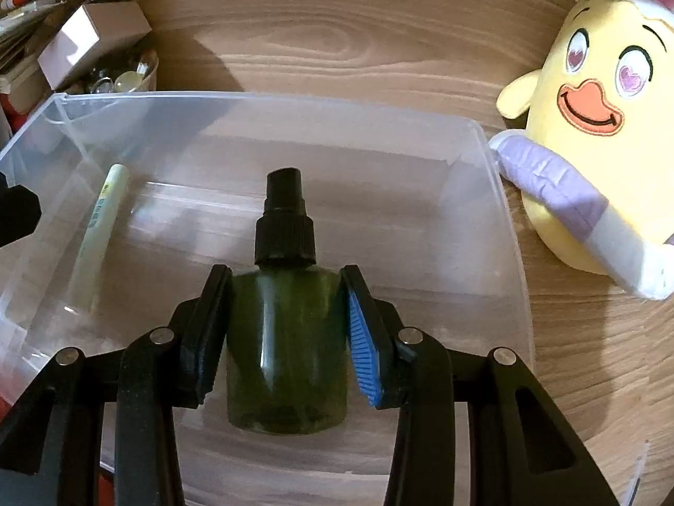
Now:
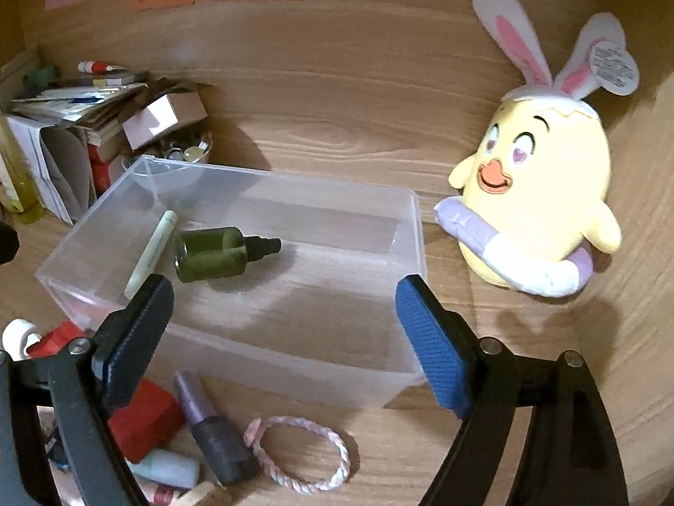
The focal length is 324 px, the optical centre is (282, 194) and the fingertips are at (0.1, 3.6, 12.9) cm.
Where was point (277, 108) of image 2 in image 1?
[246, 7]
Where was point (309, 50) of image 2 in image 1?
out of view
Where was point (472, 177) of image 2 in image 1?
[544, 104]
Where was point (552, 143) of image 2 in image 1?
[671, 69]
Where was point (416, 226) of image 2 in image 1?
[492, 177]
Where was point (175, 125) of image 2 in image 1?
[98, 45]
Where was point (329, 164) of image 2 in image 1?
[325, 82]
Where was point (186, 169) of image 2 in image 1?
[119, 104]
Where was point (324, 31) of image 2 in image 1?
out of view
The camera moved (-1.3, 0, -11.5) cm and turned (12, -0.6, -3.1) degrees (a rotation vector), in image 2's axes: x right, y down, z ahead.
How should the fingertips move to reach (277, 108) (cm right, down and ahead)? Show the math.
Match in image 1: (246, 7)
Lens distortion: too large to triangulate
Depth ≈ 35.9 cm
Right of the camera ≈ -0.6 cm
Down from the camera ≈ -9.9 cm
From the fingertips = (right, down, depth) − fingertips = (-0.6, -9.9, 35.9) − (0.1, 3.6, 12.9) = (-0.7, -13.5, 23.0) cm
Would closing now pinch that exact spot? no
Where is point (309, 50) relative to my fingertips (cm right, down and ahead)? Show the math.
Match in image 1: out of view, so can't triangulate
Depth ≈ 31.1 cm
Right of the camera ≈ 2.7 cm
Down from the camera ≈ -14.9 cm
From the fingertips = (right, down, depth) − fingertips = (2.7, -14.9, 31.1) − (0.1, 3.6, 12.9) = (2.6, -18.5, 18.2) cm
Would closing now pinch that exact spot? no
